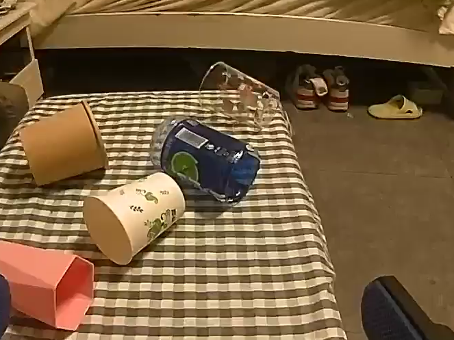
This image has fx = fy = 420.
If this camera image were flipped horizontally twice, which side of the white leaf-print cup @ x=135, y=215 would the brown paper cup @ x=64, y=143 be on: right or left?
left
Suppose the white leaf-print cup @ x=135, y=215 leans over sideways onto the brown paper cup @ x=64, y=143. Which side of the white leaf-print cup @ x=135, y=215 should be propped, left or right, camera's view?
left
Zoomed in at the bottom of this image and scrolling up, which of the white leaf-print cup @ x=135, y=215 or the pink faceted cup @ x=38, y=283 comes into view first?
the pink faceted cup
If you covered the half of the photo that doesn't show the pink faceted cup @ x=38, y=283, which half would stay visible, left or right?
left
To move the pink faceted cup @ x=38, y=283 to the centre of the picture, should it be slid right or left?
right
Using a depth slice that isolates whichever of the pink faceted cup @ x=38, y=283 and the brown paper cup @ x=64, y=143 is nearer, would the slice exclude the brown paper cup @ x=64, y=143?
yes
